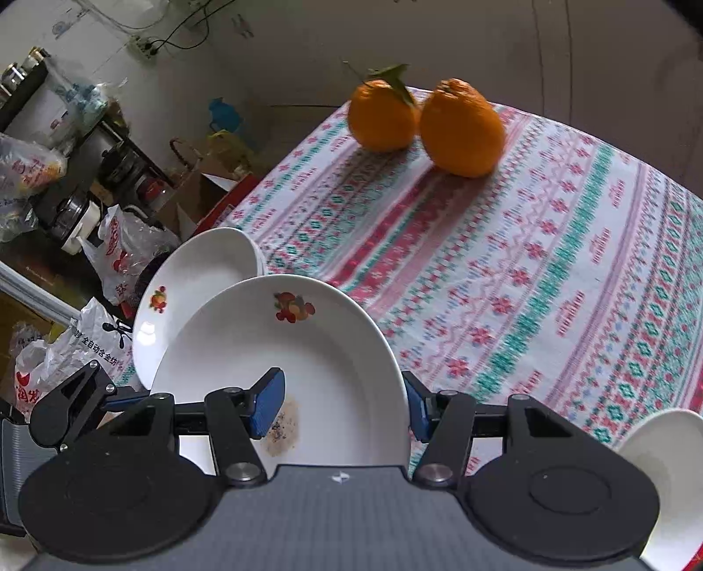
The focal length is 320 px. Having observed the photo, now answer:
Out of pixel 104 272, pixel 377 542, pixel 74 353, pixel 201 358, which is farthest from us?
pixel 104 272

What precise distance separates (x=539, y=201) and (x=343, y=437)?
9.68 inches

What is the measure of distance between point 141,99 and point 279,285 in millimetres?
1692

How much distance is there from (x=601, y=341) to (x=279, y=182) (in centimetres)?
36.8

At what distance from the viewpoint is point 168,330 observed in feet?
1.069

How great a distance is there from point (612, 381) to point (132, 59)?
1917 millimetres

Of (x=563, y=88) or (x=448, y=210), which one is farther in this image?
(x=563, y=88)

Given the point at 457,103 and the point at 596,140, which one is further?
the point at 596,140

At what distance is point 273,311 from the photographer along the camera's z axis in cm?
17.2

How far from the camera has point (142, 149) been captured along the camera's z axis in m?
1.299

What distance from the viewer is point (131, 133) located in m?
1.217

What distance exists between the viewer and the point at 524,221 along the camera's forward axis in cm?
23.5

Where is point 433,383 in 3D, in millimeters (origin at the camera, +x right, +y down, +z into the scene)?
(63, 56, 212)

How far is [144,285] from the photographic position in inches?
39.10

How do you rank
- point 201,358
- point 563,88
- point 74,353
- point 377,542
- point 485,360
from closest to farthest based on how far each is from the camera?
point 377,542
point 201,358
point 485,360
point 563,88
point 74,353

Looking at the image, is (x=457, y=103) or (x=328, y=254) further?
(x=328, y=254)

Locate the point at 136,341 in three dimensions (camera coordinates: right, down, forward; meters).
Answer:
(-0.221, 0.043, 0.303)

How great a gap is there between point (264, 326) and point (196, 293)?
0.202m

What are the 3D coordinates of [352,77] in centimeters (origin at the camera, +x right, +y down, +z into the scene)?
(4.5, -85.9, 104.1)

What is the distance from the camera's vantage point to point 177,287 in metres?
0.341

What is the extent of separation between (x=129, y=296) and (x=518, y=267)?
4.347 ft

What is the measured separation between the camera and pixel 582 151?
23.5 cm

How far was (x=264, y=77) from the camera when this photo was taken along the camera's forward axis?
1335 mm
